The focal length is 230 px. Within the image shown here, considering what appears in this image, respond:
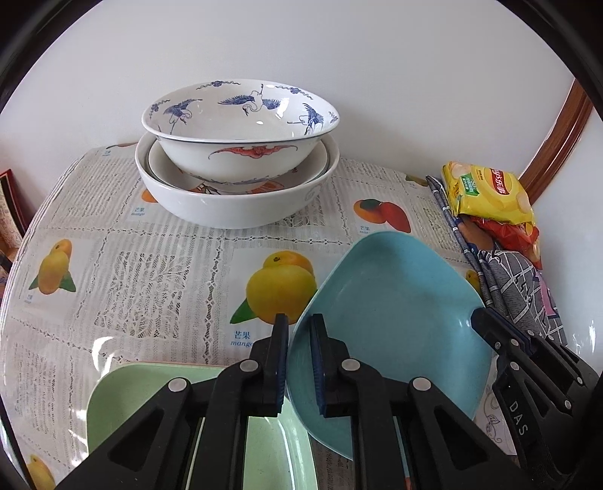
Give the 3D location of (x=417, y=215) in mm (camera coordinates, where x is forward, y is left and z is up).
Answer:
(294, -169, 66)

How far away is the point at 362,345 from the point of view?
0.131m

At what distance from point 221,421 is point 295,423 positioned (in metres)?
0.076

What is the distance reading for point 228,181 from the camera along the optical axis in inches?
6.22

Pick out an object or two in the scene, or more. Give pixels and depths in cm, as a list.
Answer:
- table (151, 271): 16.9 cm
- blue plate (395, 312): 14.6 cm
- green plate (124, 395): 10.1 cm
- wide white bowl (233, 200): 14.3 cm
- crane-patterned bowl (241, 128): 23.6 cm

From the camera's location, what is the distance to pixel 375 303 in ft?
0.473

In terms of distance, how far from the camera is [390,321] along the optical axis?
143mm

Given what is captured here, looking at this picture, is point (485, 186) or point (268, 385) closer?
point (268, 385)

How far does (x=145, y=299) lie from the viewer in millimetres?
155

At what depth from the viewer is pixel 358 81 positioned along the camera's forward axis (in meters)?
0.240

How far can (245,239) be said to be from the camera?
0.207 metres

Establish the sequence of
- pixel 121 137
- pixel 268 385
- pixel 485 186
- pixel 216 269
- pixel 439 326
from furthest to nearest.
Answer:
pixel 485 186 > pixel 121 137 > pixel 216 269 > pixel 439 326 > pixel 268 385

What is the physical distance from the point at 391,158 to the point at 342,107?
0.130m

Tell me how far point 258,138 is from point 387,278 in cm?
20.5

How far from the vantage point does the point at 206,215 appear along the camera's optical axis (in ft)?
0.533

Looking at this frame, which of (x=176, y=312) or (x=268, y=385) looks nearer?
(x=268, y=385)

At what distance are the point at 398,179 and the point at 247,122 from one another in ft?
0.812

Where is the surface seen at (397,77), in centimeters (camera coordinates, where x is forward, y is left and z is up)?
(23.0, -14.2, 26.5)
